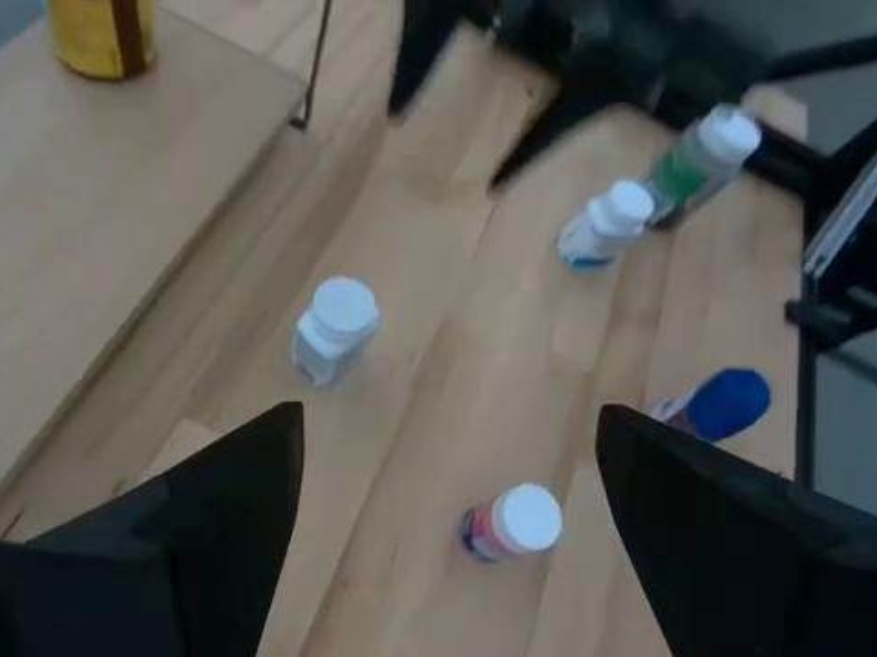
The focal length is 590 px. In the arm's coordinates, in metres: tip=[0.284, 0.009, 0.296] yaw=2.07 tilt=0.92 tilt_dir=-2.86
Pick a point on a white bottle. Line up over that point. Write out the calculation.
White bottle: pixel (340, 320)
Where the gripper would land: (289, 613)
Error right in the picture ≈ 0.005 m
Error up in the picture ≈ 0.156 m
Picture right, in the arm's axes = (cos(yaw), sin(yaw)) = (cos(2.07), sin(2.07)) = (-0.479, 0.878)
Picture up, in the arm's axes = (-sin(yaw), cos(yaw)) = (-0.878, -0.479)
Move = error right × picture right + error up × picture up = 0.005 × (-0.479, 0.878) + 0.156 × (-0.878, -0.479) = (-0.139, -0.070) m
Goal = tip + move = (0.284, 0.009) + (-0.139, -0.070) = (0.145, -0.061) m
Length of the move = √((-0.139)² + (-0.070)²) = 0.156 m
Lined up before moving (within 0.02 m)? 0.156 ≥ 0.02, so no
